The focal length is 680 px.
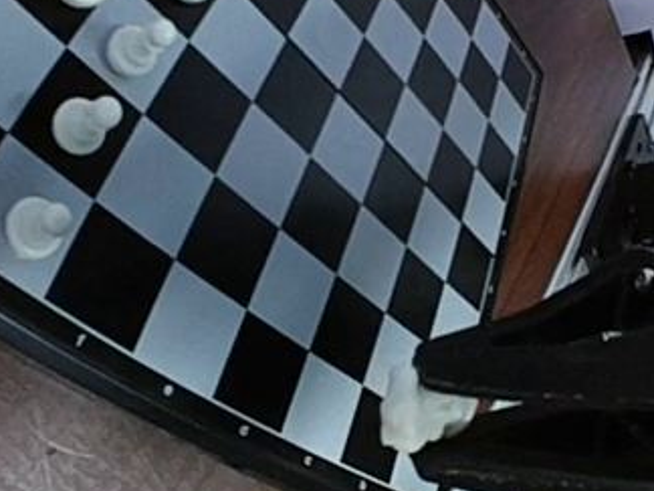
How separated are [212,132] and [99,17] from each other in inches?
2.08

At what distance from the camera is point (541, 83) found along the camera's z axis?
0.395 metres

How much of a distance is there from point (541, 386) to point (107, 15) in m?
0.159

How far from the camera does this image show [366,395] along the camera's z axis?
10.23 inches

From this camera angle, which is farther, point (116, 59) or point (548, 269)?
point (548, 269)

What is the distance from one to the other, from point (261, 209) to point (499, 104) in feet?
0.593

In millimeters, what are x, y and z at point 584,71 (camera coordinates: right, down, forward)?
(199, -134, 487)

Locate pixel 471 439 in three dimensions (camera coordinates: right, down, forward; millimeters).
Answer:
(31, 43, 143)

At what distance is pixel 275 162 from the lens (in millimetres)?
236

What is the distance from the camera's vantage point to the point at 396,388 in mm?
137

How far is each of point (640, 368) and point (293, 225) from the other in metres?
0.142

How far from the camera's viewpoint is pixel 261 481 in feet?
0.784

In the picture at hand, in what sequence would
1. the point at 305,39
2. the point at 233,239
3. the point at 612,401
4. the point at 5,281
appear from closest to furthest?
the point at 612,401
the point at 5,281
the point at 233,239
the point at 305,39

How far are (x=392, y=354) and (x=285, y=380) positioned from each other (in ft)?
0.190

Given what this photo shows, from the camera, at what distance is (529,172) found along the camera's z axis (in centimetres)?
40.4

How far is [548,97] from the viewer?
1.428ft

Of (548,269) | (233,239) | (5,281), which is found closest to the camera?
(5,281)

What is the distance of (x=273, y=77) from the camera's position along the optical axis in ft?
0.783

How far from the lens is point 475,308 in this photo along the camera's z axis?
318 millimetres

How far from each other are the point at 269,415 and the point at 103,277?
0.245ft

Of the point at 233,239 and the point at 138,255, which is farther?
the point at 233,239

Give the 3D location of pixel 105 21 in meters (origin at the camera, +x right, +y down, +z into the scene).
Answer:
(-0.068, -0.066, 0.191)

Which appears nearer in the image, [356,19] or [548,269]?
[356,19]
